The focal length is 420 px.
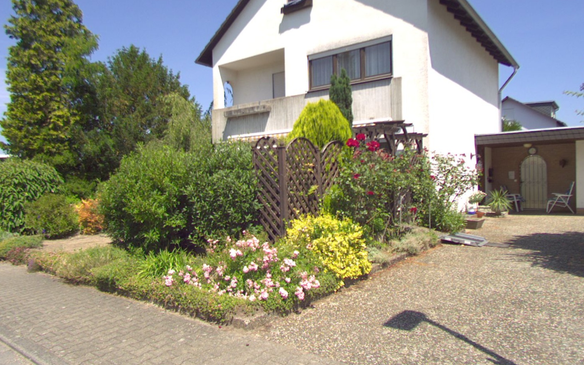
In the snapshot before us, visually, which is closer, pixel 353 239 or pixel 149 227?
pixel 353 239

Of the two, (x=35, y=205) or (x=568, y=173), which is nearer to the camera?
(x=35, y=205)

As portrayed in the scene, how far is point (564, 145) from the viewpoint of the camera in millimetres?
15333

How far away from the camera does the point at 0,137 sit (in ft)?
54.8

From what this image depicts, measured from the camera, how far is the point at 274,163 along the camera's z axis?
241 inches

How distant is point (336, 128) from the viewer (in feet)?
23.3

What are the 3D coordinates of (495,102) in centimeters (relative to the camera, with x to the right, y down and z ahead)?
(833, -321, 1745)

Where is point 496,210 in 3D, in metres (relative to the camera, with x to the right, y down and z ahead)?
(6.59, 0.87, 13.75)

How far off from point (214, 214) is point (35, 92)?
1461 centimetres

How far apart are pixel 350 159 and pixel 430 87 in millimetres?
4894

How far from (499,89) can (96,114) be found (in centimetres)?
1740

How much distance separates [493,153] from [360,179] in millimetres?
12265

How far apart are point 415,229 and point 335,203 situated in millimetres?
3074

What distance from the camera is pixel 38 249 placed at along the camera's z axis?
26.4 ft

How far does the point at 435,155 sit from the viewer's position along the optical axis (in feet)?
36.3

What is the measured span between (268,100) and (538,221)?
9.37 metres

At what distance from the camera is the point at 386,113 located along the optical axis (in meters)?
11.3

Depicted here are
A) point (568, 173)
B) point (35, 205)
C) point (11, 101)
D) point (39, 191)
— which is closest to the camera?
point (35, 205)

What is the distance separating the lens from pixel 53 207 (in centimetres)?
959

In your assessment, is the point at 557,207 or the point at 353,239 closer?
the point at 353,239

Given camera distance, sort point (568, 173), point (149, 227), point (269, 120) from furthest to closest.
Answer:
point (568, 173)
point (269, 120)
point (149, 227)

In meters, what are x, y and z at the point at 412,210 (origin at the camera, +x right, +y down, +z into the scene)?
(2.78, 0.63, 9.73)

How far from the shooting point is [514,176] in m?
16.3
